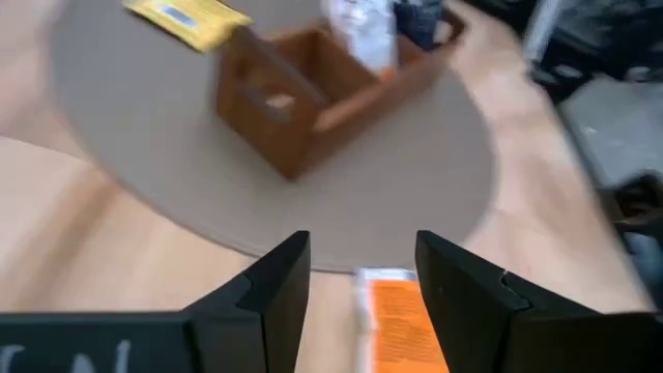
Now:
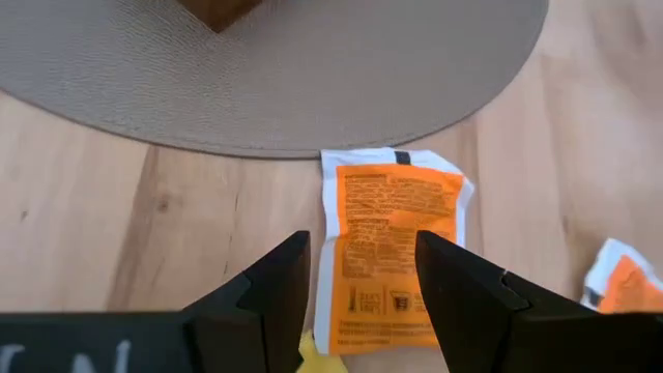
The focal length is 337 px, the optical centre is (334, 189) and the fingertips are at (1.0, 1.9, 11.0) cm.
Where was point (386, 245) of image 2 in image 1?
[408, 338]
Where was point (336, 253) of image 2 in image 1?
[372, 343]
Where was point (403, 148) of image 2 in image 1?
[413, 270]
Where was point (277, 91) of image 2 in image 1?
[325, 224]
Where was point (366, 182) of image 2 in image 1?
[391, 292]
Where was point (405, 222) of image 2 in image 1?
[420, 323]
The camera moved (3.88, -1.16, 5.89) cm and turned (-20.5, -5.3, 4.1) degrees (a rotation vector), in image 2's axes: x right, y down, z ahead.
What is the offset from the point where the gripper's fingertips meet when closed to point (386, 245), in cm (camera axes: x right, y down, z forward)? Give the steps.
Same point in image 1: (408, 338)
Lens distortion: small
Corrected for the turn = (408, 338) rotated by (20.5, 5.3, -4.1) degrees = (440, 204)
Parallax in x = 440 - 386 = 54 px
Pixels from centre = 440 - 334 = 106 px
Depth = (focal length * move right - pixels from centre * move ahead) / parallax = (337 * 3.88 - 106 * 5.89) / 54 = (1307.56 - 624.34) / 54 = 683.22 / 54 = 12.7 cm
Right of the camera = (x - centre x) * depth / focal length = (386 - 334) * 12.7 / 337 = 2.0 cm
Down from the camera = (y - centre y) * depth / focal length = (245 - 189) * 12.7 / 337 = 2.1 cm
From the fingertips = (right, down, depth) - fingertips = (2.0, 2.1, 12.7) - (1.0, 1.9, 11.0) = (1.0, 0.2, 1.7) cm
If I closed now, would that point be between the fingertips? no
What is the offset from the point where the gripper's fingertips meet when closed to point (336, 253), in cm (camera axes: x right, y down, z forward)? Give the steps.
Same point in image 1: (372, 343)
Lens distortion: small
Corrected for the turn = (372, 343) rotated by (20.5, 5.3, -4.1) degrees = (406, 210)
Parallax in x = 406 - 336 = 70 px
Pixels from centre = 406 - 334 = 72 px
Depth = (focal length * move right - pixels from centre * move ahead) / parallax = (337 * 3.88 - 72 * 5.89) / 70 = (1307.56 - 424.08) / 70 = 883.48 / 70 = 12.6 cm
Right of the camera = (x - centre x) * depth / focal length = (336 - 334) * 12.6 / 337 = 0.1 cm
Down from the camera = (y - centre y) * depth / focal length = (253 - 189) * 12.6 / 337 = 2.4 cm
From the fingertips = (right, down, depth) - fingertips = (0.1, 2.4, 12.6) - (1.0, 1.9, 11.0) = (-0.9, 0.5, 1.6) cm
If I closed now, would that point be between the fingertips? maybe
